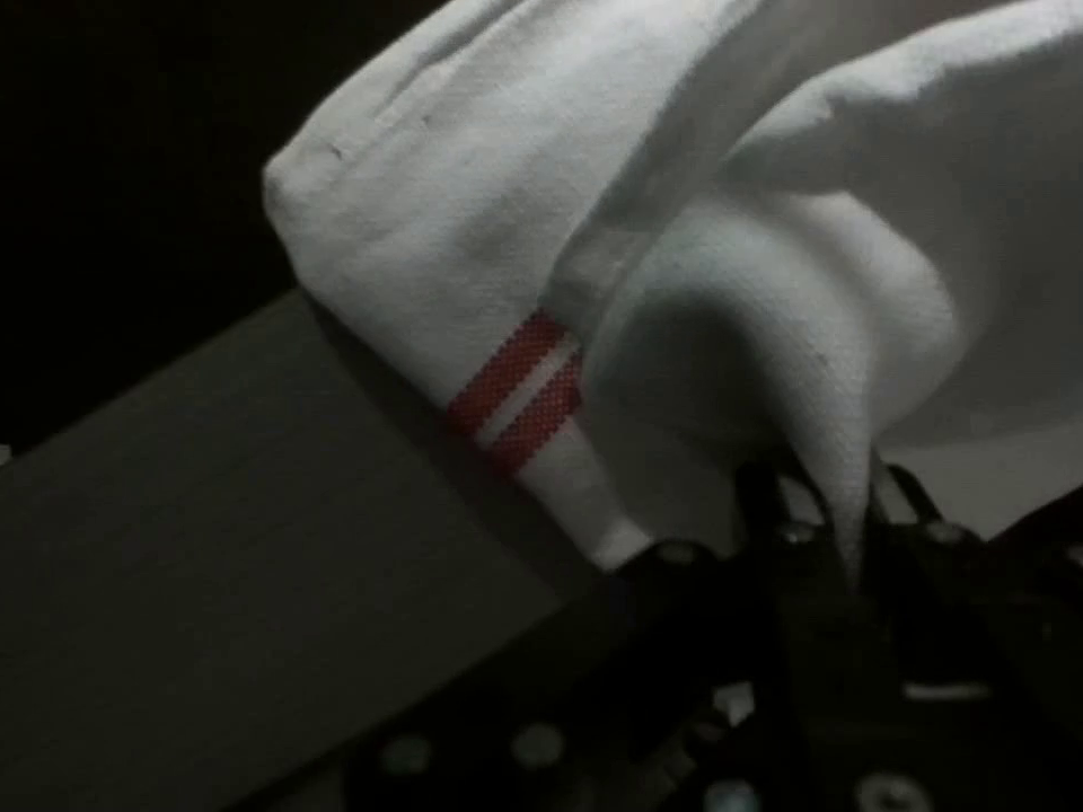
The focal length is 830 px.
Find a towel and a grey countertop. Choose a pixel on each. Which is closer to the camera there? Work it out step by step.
Towel: pixel (460, 215), depth ~ 17.8 cm
Grey countertop: pixel (222, 588), depth ~ 21.6 cm
Compare the depths: 17.8 < 21.6
Answer: towel
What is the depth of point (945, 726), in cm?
8.9
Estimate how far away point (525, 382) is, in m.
0.183
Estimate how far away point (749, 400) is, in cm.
15.5
